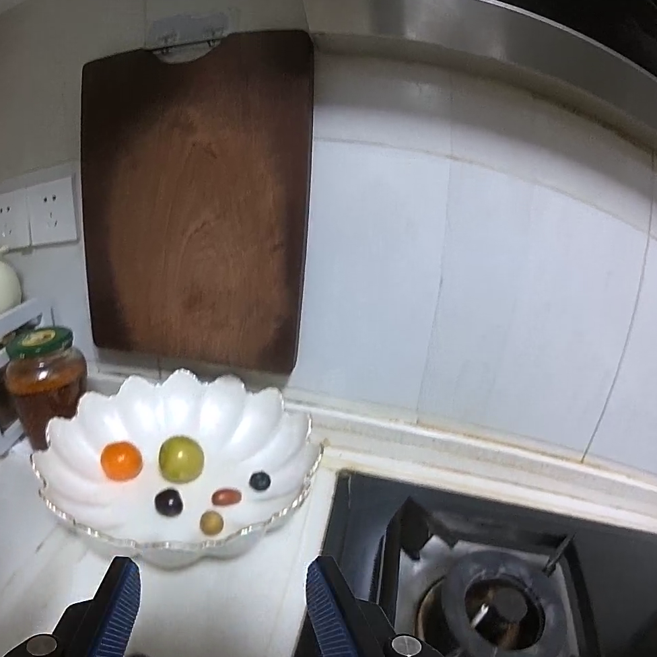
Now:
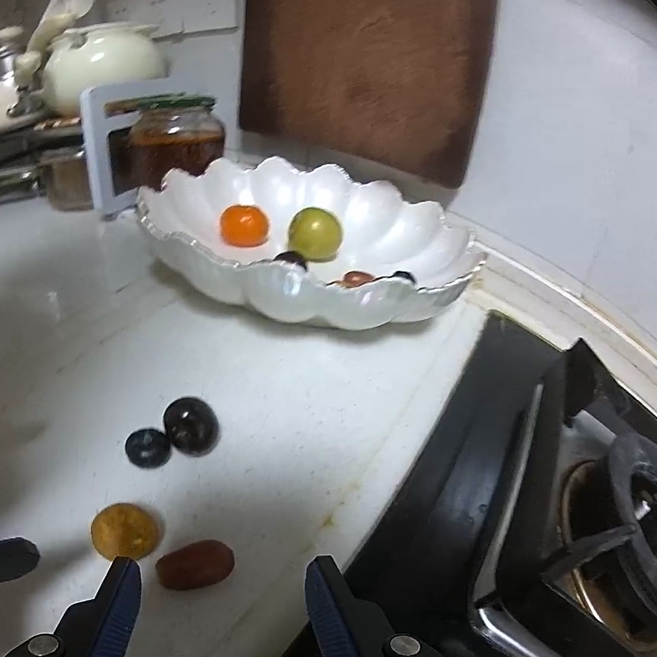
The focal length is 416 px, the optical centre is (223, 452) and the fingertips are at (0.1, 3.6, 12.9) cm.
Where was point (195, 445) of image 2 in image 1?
out of view
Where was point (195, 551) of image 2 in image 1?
out of view
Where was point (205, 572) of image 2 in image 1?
out of view
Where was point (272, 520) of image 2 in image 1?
out of view
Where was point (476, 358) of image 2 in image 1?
[331, 526]
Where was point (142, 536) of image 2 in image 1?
out of view
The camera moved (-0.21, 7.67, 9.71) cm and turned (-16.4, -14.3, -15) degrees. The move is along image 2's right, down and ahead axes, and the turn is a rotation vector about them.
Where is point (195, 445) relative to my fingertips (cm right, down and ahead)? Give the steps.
Match in image 1: out of view, so can't triangulate
Estimated depth ≈ 19.9 cm
Right of the camera = (x − centre x) × depth / focal length = (195 − 223) × 19.9 / 416 = -1.3 cm
Down from the camera = (y − centre y) × depth / focal length = (445 − 452) × 19.9 / 416 = -0.3 cm
From the fingertips = (right, down, depth) − fingertips = (-1.3, -0.3, 19.9) − (0.1, 3.6, 12.9) = (-1.4, -3.9, 7.0) cm
Between the fingers? no
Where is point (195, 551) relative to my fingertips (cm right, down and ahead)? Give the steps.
Match in image 1: out of view, so can't triangulate
Estimated depth ≈ 16.5 cm
Right of the camera = (x − centre x) × depth / focal length = (195 − 223) × 16.5 / 416 = -1.1 cm
Down from the camera = (y − centre y) × depth / focal length = (551 − 452) × 16.5 / 416 = 3.9 cm
From the fingertips = (right, down, depth) − fingertips = (-1.1, 3.9, 16.5) − (0.1, 3.6, 12.9) = (-1.2, 0.3, 3.6) cm
Between the fingers? no
